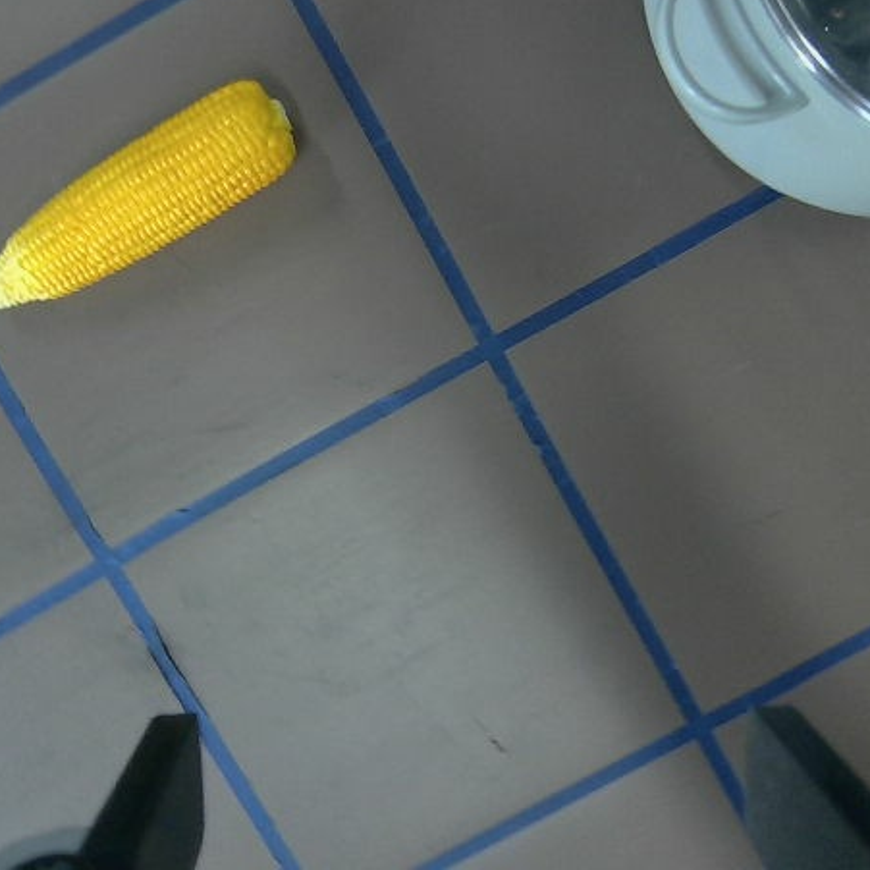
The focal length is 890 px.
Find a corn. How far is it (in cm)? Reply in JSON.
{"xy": [222, 147], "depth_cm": 42.8}
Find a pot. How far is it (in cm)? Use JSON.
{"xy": [843, 68], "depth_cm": 33.6}
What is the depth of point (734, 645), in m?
0.493
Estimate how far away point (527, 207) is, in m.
0.469
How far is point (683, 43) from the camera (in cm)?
37.4
